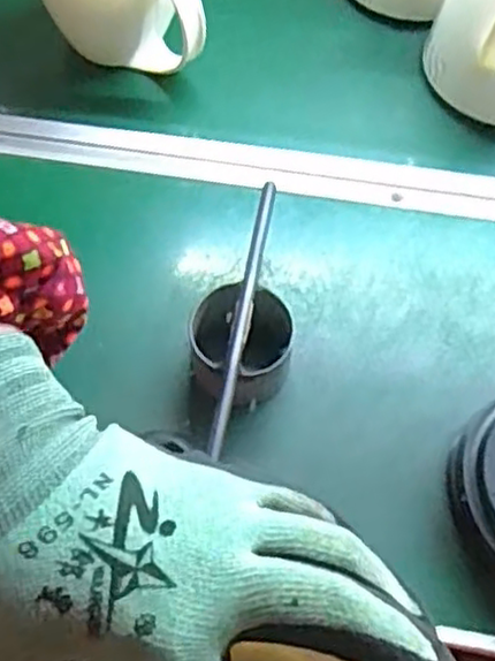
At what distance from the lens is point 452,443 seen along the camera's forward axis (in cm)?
59.8

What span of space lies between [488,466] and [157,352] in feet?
0.82

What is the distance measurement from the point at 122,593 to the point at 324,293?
1.425 feet

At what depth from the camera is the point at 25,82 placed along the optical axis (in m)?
0.72

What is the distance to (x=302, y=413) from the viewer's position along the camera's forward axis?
0.59m

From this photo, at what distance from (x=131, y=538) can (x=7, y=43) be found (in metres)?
0.61

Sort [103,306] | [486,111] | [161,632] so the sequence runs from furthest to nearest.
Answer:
[486,111], [103,306], [161,632]

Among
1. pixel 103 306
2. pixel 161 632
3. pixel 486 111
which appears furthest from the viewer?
pixel 486 111

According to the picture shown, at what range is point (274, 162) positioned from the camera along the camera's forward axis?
2.225ft

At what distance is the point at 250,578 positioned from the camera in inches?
9.54

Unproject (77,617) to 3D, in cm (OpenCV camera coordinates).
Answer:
(-4.9, 8.1, 22.7)

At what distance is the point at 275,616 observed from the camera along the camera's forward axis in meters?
0.24

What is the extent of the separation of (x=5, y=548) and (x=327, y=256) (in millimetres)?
454

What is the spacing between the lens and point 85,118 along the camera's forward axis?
0.68 m

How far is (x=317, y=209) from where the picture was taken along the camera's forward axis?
26.42 inches

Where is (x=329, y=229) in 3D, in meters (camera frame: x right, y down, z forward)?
(0.067, -0.086, 0.662)

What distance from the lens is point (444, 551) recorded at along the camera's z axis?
1.850 feet

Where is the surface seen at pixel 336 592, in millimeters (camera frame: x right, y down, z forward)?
(26, 77, 245)

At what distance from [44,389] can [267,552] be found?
0.09 m

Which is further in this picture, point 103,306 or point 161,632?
point 103,306

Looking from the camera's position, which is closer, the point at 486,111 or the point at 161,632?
the point at 161,632

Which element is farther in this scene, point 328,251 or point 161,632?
point 328,251

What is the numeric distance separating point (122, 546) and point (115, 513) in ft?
0.04
